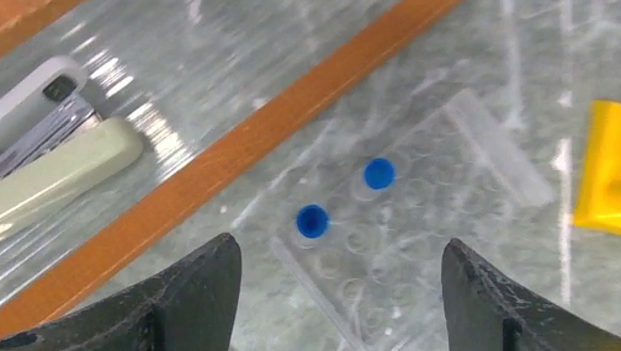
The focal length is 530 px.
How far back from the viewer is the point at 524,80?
314 mm

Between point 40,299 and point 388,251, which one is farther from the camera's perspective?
point 388,251

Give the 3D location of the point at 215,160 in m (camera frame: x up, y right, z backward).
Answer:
(0.007, -0.048, -0.277)

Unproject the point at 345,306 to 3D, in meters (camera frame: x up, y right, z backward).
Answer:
(-0.072, 0.020, -0.290)

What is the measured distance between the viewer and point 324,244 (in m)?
0.295

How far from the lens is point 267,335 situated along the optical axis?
28.8 centimetres

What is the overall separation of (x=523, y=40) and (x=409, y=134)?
0.313 ft

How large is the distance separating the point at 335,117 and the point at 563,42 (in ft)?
0.498

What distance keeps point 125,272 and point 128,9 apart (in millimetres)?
147

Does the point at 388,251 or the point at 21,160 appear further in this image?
the point at 388,251

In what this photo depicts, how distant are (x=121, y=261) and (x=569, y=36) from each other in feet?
0.950

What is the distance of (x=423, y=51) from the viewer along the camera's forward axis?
12.37 inches

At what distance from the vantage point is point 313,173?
30.1cm

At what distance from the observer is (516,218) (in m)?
0.301

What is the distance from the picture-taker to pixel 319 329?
0.948ft

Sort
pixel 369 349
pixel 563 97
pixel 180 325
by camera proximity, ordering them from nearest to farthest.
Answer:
1. pixel 180 325
2. pixel 369 349
3. pixel 563 97

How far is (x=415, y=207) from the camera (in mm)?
299

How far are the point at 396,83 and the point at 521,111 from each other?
0.078m

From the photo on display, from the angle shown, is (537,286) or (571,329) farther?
(537,286)

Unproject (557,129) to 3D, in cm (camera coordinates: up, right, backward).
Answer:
(2.8, 15.0, -31.0)

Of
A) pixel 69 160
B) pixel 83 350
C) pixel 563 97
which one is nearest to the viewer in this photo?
pixel 83 350

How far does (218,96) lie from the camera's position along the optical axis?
1.001 ft

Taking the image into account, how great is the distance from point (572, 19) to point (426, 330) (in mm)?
213
